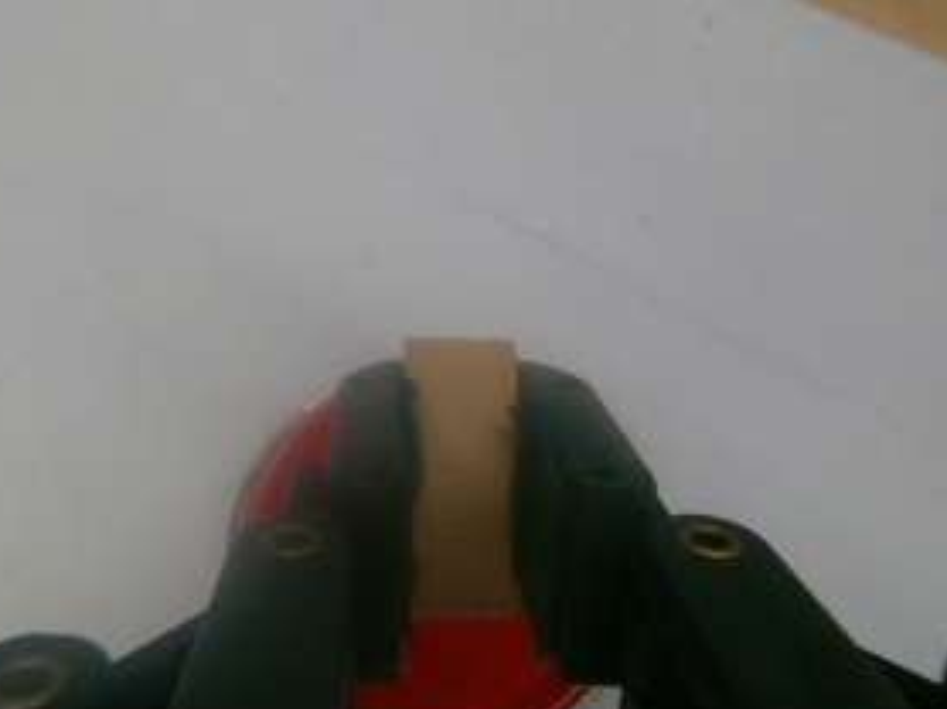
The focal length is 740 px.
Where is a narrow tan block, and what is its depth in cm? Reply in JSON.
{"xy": [461, 369], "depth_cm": 9.9}
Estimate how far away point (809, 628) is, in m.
0.06
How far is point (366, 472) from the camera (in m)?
0.08
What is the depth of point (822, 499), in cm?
17.3
